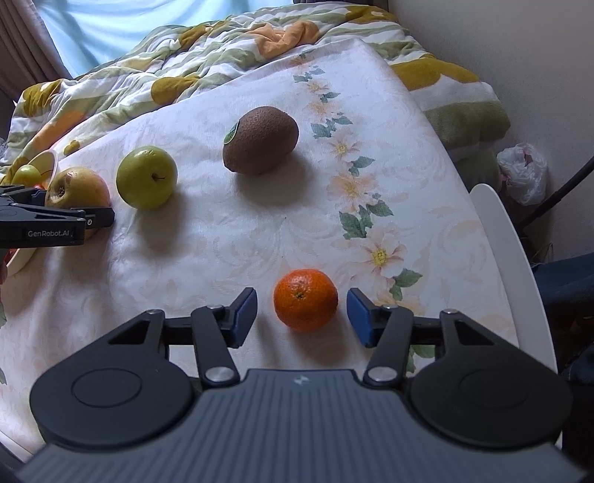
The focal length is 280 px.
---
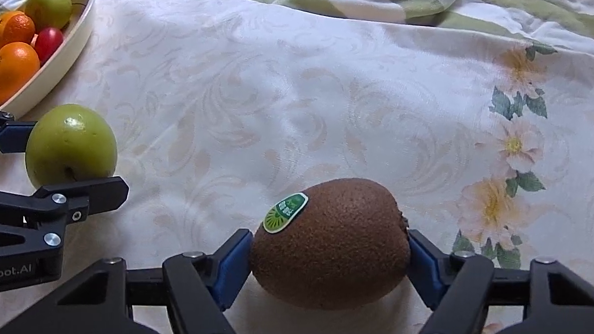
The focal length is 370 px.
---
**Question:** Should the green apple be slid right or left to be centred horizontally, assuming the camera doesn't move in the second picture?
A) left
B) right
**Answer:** B

